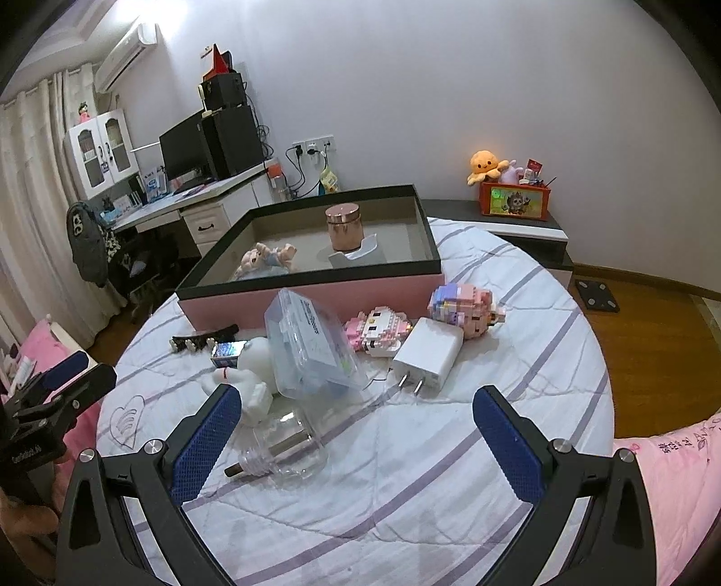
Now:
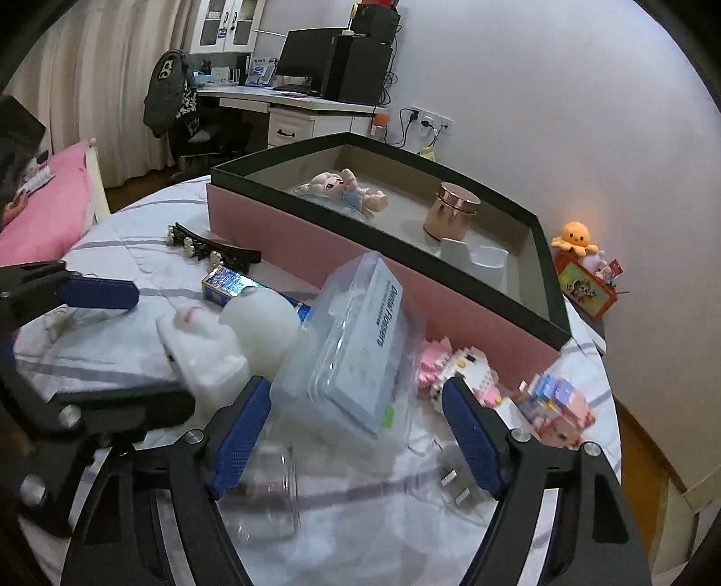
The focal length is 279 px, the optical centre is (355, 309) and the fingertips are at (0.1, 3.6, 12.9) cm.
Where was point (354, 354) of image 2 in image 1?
[308, 341]
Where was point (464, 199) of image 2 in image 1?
[346, 213]
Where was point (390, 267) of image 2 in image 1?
[297, 292]
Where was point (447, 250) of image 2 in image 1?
[333, 261]
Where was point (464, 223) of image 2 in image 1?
[357, 227]
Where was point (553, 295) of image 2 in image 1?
[429, 237]
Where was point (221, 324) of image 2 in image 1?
[242, 370]
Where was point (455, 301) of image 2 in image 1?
[354, 286]
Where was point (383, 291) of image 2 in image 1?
[301, 306]
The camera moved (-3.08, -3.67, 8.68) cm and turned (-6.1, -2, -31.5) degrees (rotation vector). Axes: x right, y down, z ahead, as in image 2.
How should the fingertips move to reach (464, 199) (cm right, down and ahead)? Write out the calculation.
In image 1: (346, 213)
Lens distortion: too large to triangulate
Depth ≈ 24.1 cm
Right of the camera ≈ 10.7 cm
Down from the camera ≈ -10.7 cm
Offset = (right, down, depth) - fingertips = (10.7, -10.7, 24.1) - (0.1, 3.6, 12.9) = (10.6, -14.3, 11.2) cm
Between the fingers? no
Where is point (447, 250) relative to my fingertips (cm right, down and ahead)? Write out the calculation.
In image 1: (333, 261)
Lens distortion: too large to triangulate
Depth ≈ 16.6 cm
Right of the camera ≈ 5.8 cm
Down from the camera ≈ -3.7 cm
Offset = (right, down, depth) - fingertips = (5.8, -3.7, 16.6) - (0.1, 3.6, 12.9) = (5.7, -7.3, 3.7) cm
Between the fingers? no
